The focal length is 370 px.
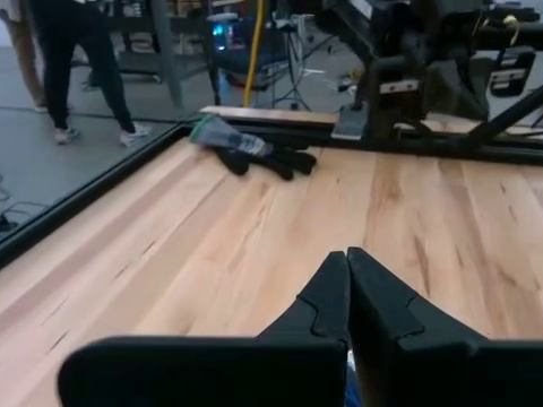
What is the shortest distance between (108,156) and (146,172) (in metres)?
2.089

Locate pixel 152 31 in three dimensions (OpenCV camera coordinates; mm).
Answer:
(-908, -1329, 2925)

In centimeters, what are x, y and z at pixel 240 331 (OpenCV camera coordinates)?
(-2.6, 11.2, 32.3)

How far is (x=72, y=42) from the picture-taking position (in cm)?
242.6

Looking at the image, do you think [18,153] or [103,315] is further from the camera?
[18,153]

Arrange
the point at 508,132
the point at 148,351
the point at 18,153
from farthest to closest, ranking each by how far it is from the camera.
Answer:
the point at 18,153
the point at 508,132
the point at 148,351

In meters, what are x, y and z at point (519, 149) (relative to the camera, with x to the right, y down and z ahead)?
(0.413, -0.090, 0.566)

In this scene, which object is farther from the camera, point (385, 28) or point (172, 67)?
point (172, 67)

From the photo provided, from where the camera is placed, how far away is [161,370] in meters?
0.035

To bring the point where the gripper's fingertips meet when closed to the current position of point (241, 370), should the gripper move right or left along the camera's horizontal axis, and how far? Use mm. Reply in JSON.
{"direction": "left", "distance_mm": 24}

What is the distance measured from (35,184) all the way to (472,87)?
2393 mm

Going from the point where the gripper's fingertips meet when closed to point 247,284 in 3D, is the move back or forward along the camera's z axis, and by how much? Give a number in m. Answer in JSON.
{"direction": "forward", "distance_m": 0.265}

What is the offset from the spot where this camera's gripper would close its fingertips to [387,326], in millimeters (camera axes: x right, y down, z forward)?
(-1, 1, -46)

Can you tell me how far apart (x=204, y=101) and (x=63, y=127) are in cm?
102.4

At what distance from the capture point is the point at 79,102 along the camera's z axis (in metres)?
3.336

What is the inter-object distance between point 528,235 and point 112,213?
1.716ft

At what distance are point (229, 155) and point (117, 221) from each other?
0.657 ft

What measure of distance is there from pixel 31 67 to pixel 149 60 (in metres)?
0.829

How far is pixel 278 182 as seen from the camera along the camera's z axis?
0.548m

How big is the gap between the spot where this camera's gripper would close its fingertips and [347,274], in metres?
0.022

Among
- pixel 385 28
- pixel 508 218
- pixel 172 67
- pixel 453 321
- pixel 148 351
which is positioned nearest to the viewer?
pixel 148 351

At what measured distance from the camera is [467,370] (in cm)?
3.6

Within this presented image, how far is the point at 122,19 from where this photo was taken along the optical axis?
9.919 feet

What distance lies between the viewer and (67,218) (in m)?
0.488

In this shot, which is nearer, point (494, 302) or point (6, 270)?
point (494, 302)

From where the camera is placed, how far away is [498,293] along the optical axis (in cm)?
33.6

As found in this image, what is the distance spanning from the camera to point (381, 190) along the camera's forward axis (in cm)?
51.4
